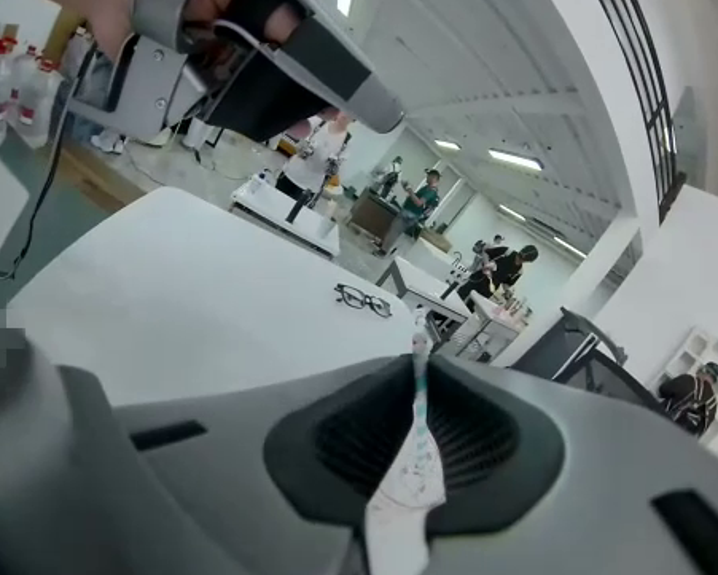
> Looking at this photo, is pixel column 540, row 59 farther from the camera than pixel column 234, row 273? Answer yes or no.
Yes
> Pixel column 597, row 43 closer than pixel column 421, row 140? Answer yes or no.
Yes
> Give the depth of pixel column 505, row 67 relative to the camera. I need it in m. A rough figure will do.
1.5
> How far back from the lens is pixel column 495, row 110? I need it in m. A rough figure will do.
2.2
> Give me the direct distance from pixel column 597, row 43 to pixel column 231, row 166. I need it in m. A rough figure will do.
4.3
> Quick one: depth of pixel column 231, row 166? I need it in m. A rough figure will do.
3.2
